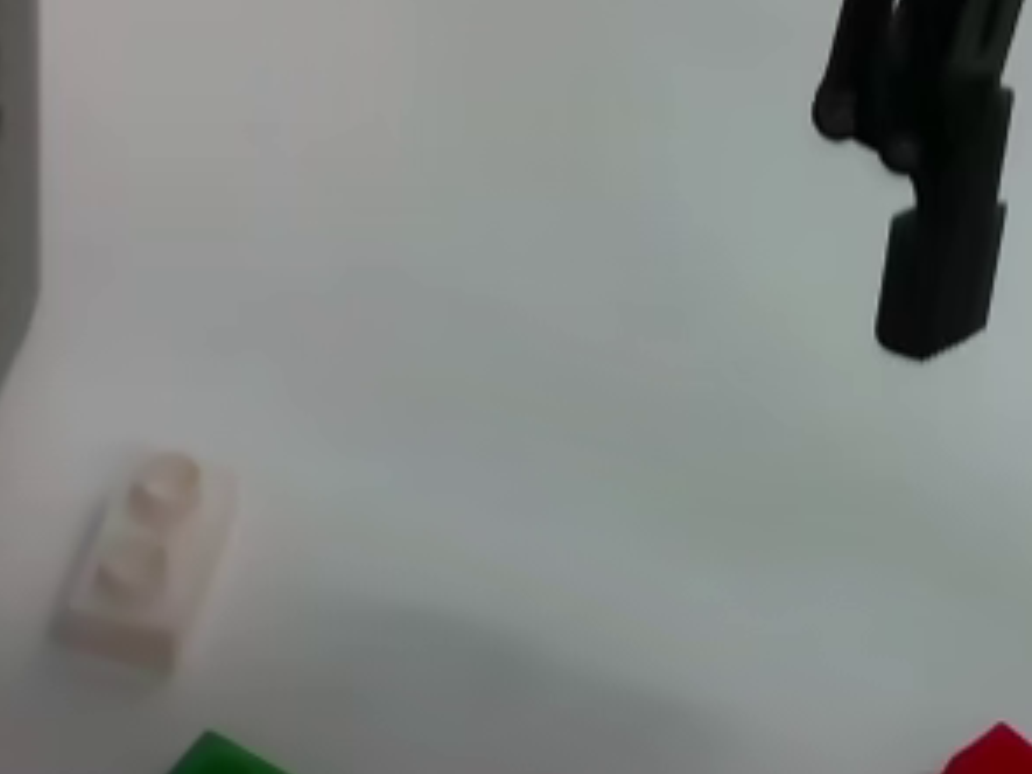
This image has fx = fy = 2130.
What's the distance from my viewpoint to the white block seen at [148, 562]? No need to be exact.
It's 0.29 metres away.
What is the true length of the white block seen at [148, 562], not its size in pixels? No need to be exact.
Maybe 0.03 metres.
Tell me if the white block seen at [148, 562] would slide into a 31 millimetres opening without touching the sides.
Yes.
